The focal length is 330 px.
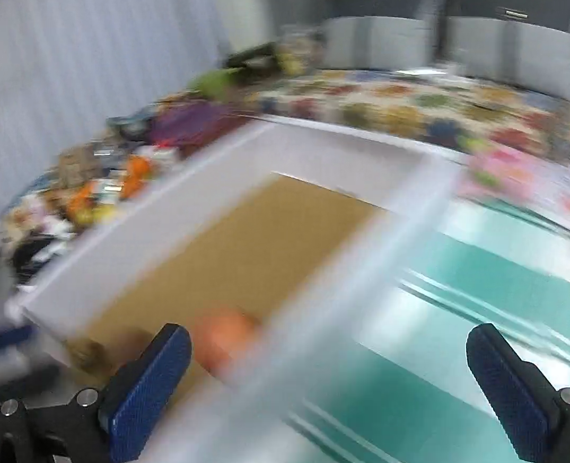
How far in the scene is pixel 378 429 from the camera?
222 millimetres

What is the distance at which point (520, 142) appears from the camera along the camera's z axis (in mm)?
608

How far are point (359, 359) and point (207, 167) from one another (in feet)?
1.112

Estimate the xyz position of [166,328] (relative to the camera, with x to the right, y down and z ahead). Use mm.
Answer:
(-42, 34, 107)

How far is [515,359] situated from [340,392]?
0.696 feet

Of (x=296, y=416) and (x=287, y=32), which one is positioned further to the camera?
(x=287, y=32)

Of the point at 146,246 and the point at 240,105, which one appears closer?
the point at 146,246

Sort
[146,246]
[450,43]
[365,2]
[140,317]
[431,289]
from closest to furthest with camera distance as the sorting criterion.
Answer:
1. [431,289]
2. [140,317]
3. [146,246]
4. [450,43]
5. [365,2]

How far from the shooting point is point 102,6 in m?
1.923

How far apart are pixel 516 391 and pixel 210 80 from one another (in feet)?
5.359

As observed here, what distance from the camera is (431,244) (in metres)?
0.351

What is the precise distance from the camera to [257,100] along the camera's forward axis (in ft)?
4.108

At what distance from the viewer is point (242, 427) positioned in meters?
0.203

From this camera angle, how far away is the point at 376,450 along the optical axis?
209 millimetres

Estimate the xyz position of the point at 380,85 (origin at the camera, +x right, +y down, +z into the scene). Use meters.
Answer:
(0.341, -0.542, 1.081)

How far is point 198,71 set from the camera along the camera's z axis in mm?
2811

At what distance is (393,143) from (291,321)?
247 mm
